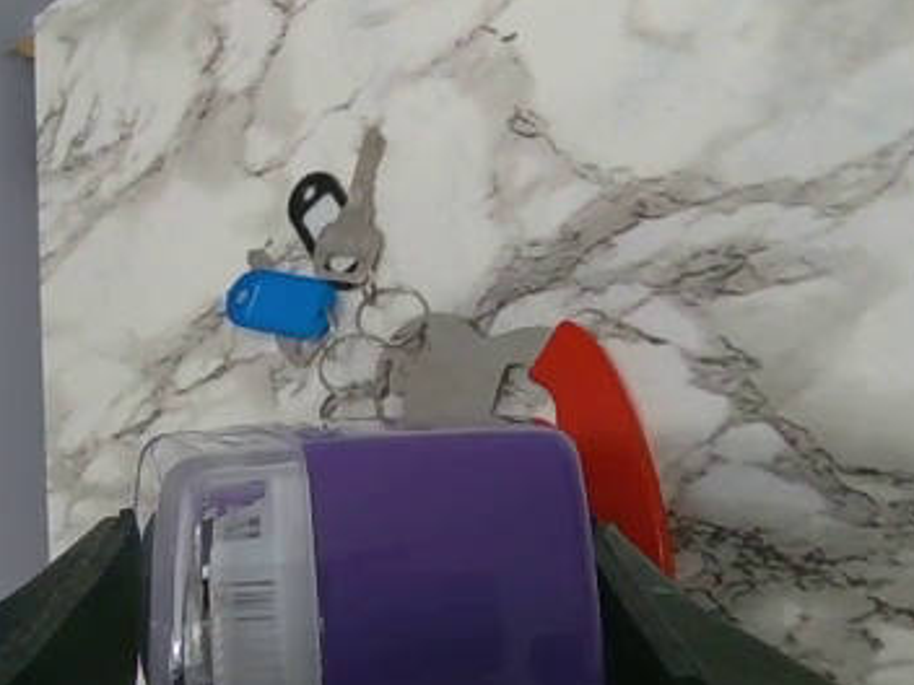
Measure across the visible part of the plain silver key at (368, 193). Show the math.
Real span ≈ 4.8 cm
Opposite edges: (335, 282), (386, 146)
Span in pixels = √((386 - 335)² + (282 - 146)²) = 145 px
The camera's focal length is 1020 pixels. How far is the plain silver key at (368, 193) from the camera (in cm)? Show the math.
Depth = focal length · real span / span in pixels = 1020 · 4.8 / 145 = 33.8 cm
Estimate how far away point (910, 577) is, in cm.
23.0
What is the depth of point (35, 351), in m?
0.484
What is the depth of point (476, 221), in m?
0.312
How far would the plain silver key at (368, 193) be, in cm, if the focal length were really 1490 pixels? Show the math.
Depth = focal length · real span / span in pixels = 1490 · 4.8 / 145 = 49.3 cm
